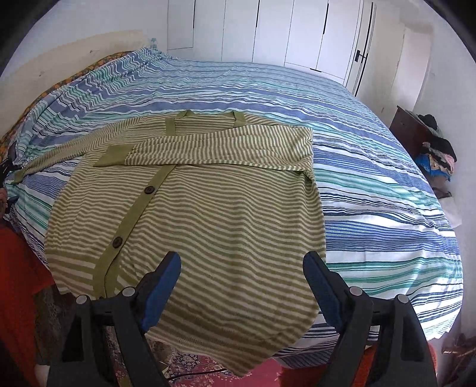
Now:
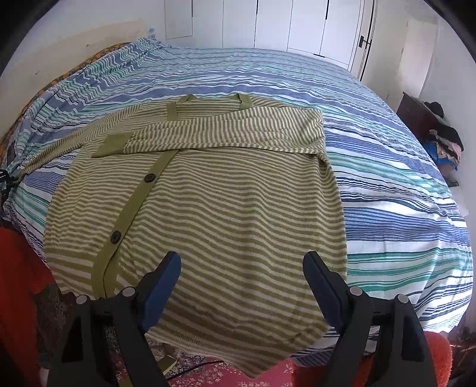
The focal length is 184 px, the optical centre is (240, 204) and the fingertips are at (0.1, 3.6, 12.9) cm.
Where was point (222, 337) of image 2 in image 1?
[211, 333]
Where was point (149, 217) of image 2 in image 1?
[148, 225]
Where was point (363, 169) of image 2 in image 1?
[348, 185]
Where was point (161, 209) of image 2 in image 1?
[160, 219]
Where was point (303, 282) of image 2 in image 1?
[283, 286]
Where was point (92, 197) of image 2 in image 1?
[94, 204]
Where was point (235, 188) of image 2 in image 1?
[226, 202]
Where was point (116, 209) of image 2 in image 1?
[117, 217]
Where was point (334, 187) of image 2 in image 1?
[317, 202]
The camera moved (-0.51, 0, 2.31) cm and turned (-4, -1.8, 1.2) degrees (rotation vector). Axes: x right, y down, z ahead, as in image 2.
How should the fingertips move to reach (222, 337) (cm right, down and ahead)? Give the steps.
Same point in image 1: (211, 333)
Lens distortion: large, but it mostly cancels out here
Without the rotation = (211, 333) rotated by (4, 1.8, -1.2) degrees = (220, 315)
Disparity in y = 315 - 337 = -22 px
Pixels from centre = 315 - 204 = 111 px
Depth = (focal length * move down - pixels from centre * move ahead) / disparity = (184 * 0 - 111 * 2.31) / (-22) = (0 - 256.41) / (-22) = -256.41 / (-22) = 11.7 cm
Right of the camera ≈ -1.4 cm
Down from the camera ≈ 10.5 cm
Offset = (right, down, depth) - fingertips = (-1.4, 10.5, 11.7) - (0.1, 3.6, 12.9) = (-1.5, 6.9, -1.2) cm
Between the fingers? no
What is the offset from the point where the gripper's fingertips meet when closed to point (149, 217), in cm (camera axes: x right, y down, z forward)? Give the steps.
Same point in image 1: (148, 225)
Lens distortion: small
Without the rotation = (148, 225) rotated by (4, 1.8, -1.2) degrees = (156, 214)
Disparity in x = 156 - 149 = 7 px, too small to triangulate
Depth by eye ≈ 17.5 cm
Right of the camera ≈ -9.5 cm
Down from the camera ≈ 1.4 cm
Offset = (right, down, depth) - fingertips = (-9.5, 1.4, 17.5) - (0.1, 3.6, 12.9) = (-9.6, -2.2, 4.6) cm
Between the fingers? no
